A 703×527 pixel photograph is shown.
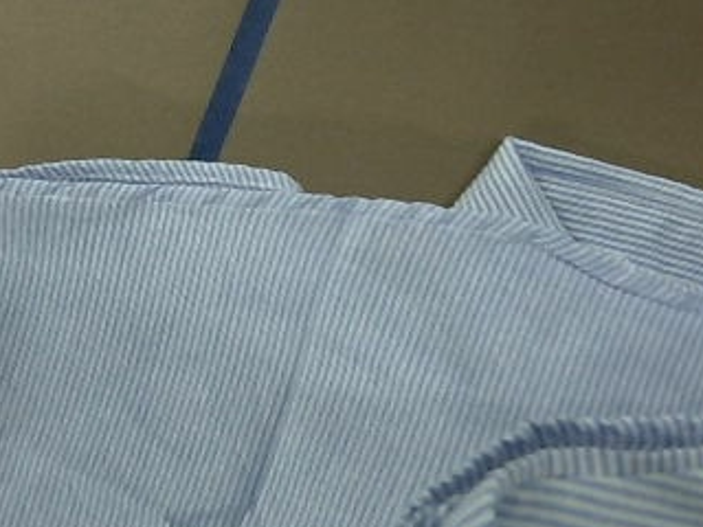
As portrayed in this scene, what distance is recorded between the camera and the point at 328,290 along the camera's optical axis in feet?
1.003

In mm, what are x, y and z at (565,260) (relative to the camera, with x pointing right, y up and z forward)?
(62, 1, 299)

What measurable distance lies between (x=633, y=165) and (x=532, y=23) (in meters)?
0.053

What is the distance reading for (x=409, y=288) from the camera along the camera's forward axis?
0.302 metres

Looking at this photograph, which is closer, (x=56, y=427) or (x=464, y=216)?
(x=464, y=216)

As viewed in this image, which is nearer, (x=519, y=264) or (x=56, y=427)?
(x=519, y=264)

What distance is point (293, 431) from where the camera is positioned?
0.312 metres

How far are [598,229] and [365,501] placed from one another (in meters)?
0.106

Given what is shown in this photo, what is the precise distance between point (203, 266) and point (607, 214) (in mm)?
121

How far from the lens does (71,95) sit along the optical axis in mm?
328

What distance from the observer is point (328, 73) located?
0.318 metres

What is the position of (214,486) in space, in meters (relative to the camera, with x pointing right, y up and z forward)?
(-0.043, -0.070, 0.318)

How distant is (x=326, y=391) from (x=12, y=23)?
161 millimetres

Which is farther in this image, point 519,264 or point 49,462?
point 49,462

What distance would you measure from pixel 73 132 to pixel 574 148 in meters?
0.160

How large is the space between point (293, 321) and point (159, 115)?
0.263 feet

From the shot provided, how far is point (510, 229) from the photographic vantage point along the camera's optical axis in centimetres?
30.0

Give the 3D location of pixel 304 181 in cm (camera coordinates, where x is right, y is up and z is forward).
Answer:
(-1.5, 2.6, 32.0)

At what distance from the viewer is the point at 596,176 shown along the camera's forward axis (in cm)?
30.5

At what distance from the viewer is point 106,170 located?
0.320m

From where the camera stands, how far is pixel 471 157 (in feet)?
1.035
